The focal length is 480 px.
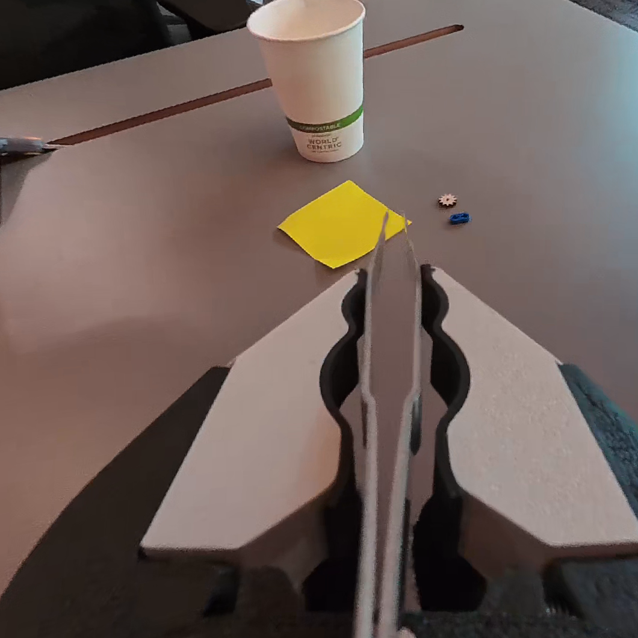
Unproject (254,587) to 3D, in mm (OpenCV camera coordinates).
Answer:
(-7, 33, 62)

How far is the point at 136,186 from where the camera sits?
470 millimetres

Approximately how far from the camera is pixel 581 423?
7.6 cm

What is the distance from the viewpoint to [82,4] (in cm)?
87.0

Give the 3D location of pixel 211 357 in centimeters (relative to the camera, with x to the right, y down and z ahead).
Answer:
(-6.5, 2.4, 33.0)

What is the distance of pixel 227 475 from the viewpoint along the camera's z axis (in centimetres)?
7.6

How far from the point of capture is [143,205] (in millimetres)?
450

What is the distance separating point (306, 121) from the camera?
16.24 inches

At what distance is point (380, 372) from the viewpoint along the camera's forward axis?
0.993 feet

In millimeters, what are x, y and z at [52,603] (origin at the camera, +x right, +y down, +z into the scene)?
(-30, 34, 64)

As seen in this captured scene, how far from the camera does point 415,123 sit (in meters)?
0.460

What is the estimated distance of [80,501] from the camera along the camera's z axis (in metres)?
0.077

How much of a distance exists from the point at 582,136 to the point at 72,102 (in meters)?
0.546
